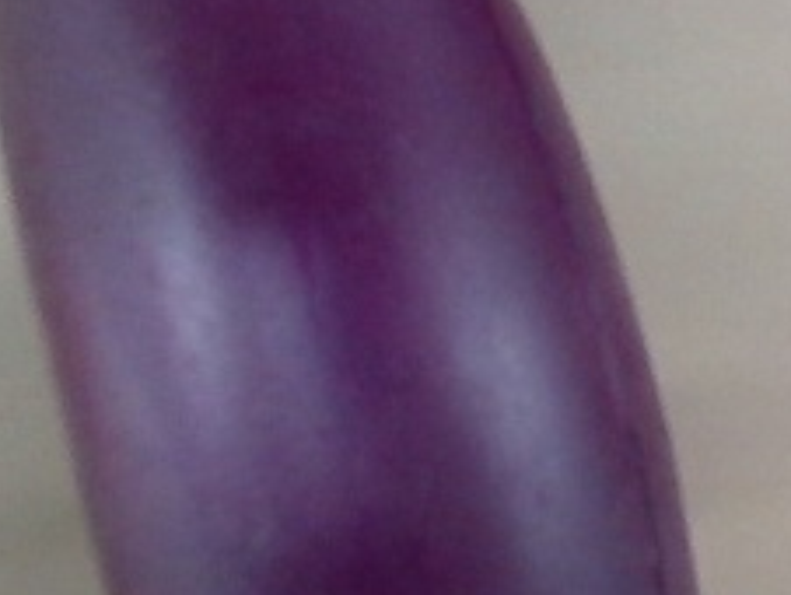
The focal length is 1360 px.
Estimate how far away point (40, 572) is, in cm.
24.8
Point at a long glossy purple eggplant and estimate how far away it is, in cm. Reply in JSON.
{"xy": [372, 463], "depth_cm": 8.4}
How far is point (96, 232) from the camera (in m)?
0.088
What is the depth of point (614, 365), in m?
0.095
